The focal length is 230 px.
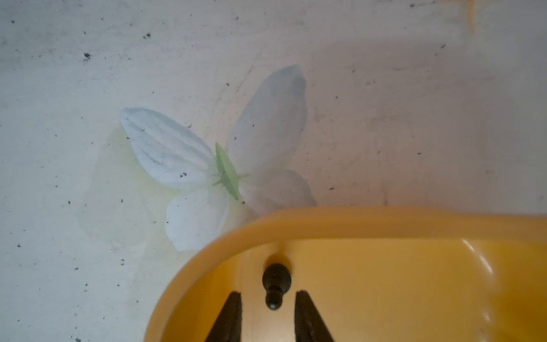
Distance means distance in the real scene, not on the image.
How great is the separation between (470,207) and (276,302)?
10.9 cm

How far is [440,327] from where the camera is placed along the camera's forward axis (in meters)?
0.123

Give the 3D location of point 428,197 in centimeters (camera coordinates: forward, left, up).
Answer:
(12.2, -8.1, -1.3)

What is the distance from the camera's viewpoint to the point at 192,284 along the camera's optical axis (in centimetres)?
6.4

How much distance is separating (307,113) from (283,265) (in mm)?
77

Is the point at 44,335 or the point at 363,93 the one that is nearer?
the point at 363,93

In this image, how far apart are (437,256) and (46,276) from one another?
0.229 meters

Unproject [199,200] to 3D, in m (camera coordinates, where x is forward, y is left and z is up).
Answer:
(0.131, 0.043, -0.016)

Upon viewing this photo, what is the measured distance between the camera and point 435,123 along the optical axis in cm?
12.0

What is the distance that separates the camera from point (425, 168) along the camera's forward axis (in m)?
0.121

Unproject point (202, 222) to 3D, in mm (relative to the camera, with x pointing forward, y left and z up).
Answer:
(131, 41, -28)

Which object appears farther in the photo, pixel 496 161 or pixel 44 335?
pixel 44 335

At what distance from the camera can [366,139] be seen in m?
0.122

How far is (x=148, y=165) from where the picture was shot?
0.131 meters

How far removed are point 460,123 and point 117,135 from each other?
0.609 ft

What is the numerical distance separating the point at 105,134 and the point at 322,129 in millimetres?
124

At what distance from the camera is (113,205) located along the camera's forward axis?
0.134 meters

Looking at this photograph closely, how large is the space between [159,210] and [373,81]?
0.445 ft

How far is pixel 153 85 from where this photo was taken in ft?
0.417

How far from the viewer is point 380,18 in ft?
0.388
